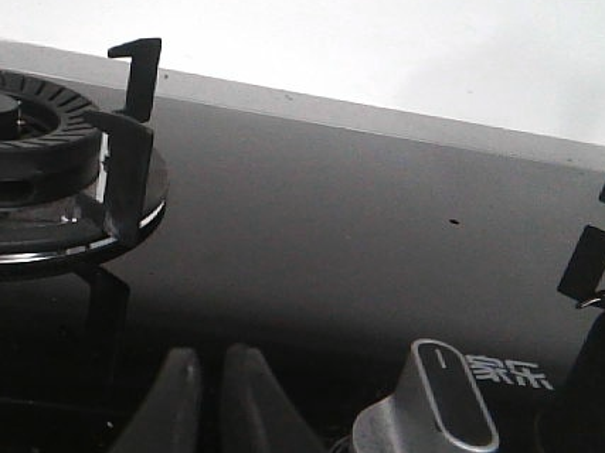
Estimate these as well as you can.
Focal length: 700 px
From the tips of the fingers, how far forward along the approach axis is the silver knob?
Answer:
46 millimeters
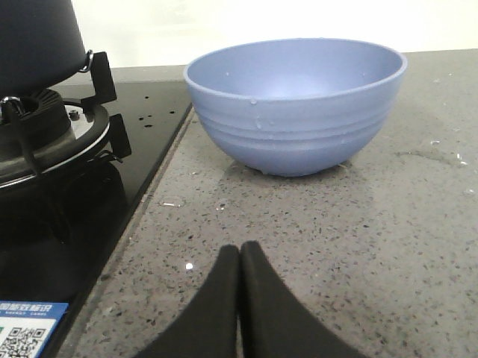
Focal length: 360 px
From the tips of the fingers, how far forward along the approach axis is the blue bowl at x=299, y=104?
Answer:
91 millimeters
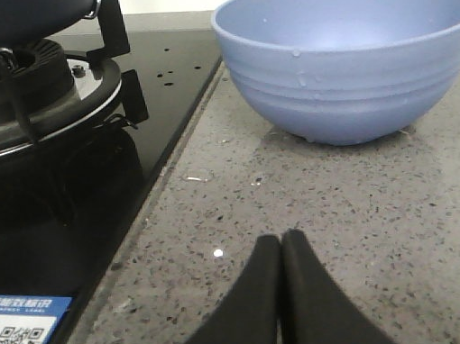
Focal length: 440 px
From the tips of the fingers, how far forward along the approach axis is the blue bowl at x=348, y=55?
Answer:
90 millimeters
